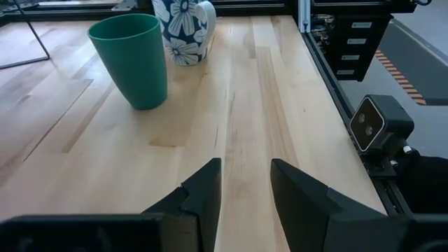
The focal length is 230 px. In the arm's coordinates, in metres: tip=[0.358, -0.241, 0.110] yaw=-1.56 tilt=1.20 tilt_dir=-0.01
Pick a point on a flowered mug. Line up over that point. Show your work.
Flowered mug: pixel (183, 28)
Going straight down, the gripper lands at: (232, 251)
Gap right in the image ≈ -0.072 m
Gap up in the image ≈ 0.281 m
Image right, in the arm's axes = (cos(yaw), sin(yaw)) = (cos(-1.56), sin(-1.56)) = (0.011, -1.000)
Image up, in the arm's axes = (-sin(yaw), cos(yaw)) = (1.000, 0.011)
Move = gap right × image right + gap up × image up = -0.072 × (0.011, -1.000) + 0.281 × (1.000, 0.011) = (0.280, 0.075) m
New position = tip + move = (0.358, -0.241) + (0.280, 0.075) = (0.638, -0.166) m
Length of the move = √(0.280² + 0.075²) = 0.290 m
Lined up before the move (within 0.02 m)? 0.290 ≥ 0.02, so no
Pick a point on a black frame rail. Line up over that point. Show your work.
Black frame rail: pixel (336, 83)
Going straight down, the gripper lands at: (232, 251)
Gap right in the image ≈ 0.157 m
Gap up in the image ≈ 0.226 m
Image right, in the arm's axes = (cos(yaw), sin(yaw)) = (cos(-1.56), sin(-1.56)) = (0.011, -1.000)
Image up, in the arm's axes = (-sin(yaw), cos(yaw)) = (1.000, 0.011)
Move = gap right × image right + gap up × image up = 0.157 × (0.011, -1.000) + 0.226 × (1.000, 0.011) = (0.228, -0.155) m
New position = tip + move = (0.358, -0.241) + (0.228, -0.155) = (0.586, -0.396) m
Length of the move = √(0.228² + (-0.155)²) = 0.276 m
Lined up before the move (within 0.02 m)? 0.276 ≥ 0.02, so no
